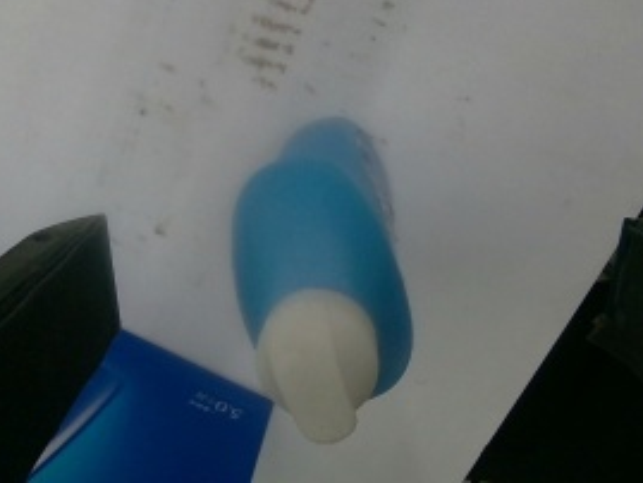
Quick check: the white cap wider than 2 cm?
yes
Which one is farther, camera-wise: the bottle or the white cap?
It's the bottle.
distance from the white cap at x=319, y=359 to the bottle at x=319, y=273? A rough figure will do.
Roughly 3 cm.
